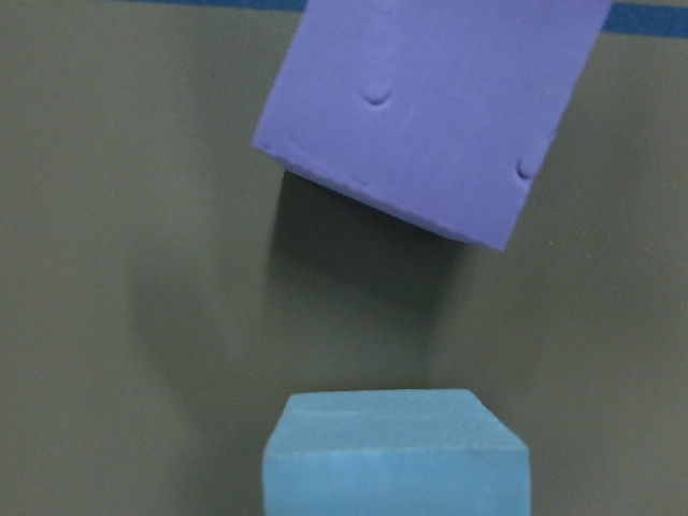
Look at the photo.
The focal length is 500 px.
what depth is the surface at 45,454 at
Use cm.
17.6
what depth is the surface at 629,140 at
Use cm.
16.7
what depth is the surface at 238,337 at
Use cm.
17.2
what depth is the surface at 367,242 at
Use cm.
17.0
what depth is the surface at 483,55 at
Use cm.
10.7
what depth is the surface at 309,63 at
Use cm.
10.7
